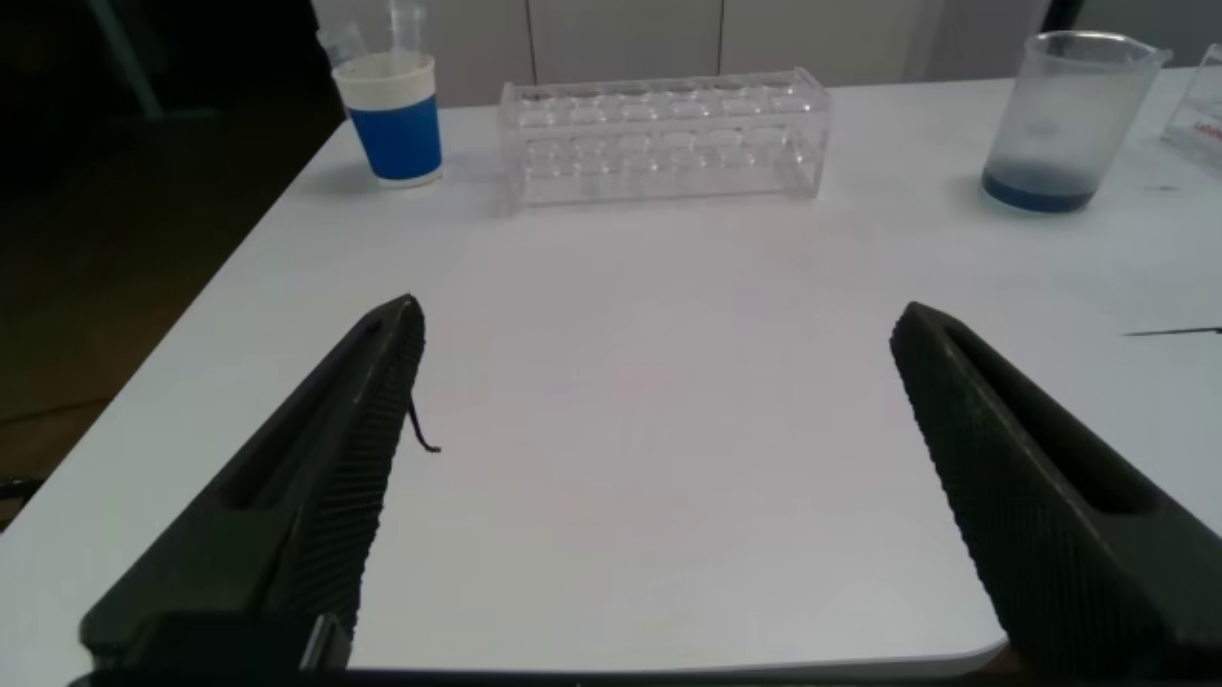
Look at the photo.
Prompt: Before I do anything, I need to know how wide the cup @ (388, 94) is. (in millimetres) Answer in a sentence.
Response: Width-wise, the cup @ (388, 94) comes in at 65mm.

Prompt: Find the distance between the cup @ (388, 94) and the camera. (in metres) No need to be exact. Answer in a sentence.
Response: The cup @ (388, 94) sits 0.46m from the camera.

